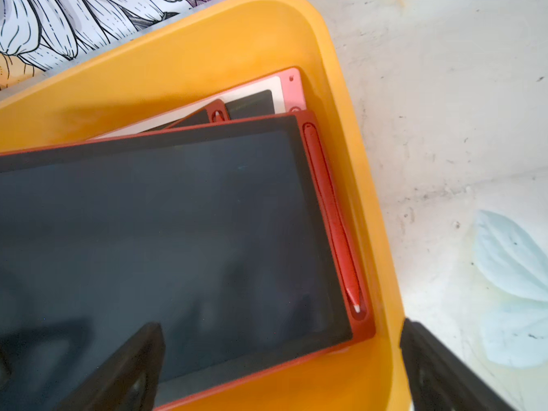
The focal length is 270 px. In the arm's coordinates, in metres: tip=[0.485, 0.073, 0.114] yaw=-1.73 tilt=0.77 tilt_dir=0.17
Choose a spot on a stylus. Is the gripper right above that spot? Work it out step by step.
Stylus: pixel (342, 250)
Where the gripper would land: (321, 300)
Offset right in the image ≈ 0.013 m
Offset up in the image ≈ 0.027 m
Image right, in the arm's axes = (cos(yaw), sin(yaw)) = (cos(-1.73), sin(-1.73)) = (-0.159, -0.987)
Image up, in the arm's axes = (-sin(yaw), cos(yaw)) = (0.987, -0.159)
Move = offset right * image right + offset up * image up = 0.013 * (-0.159, -0.987) + 0.027 * (0.987, -0.159) = (0.025, -0.017) m
Goal = tip + move = (0.485, 0.073) + (0.025, -0.017) = (0.510, 0.056) m
Distance to move = sqrt(0.025^2 + (-0.017)^2) = 0.030 m
Lined up (within 0.02 m)? 0.030 >= 0.02, so no
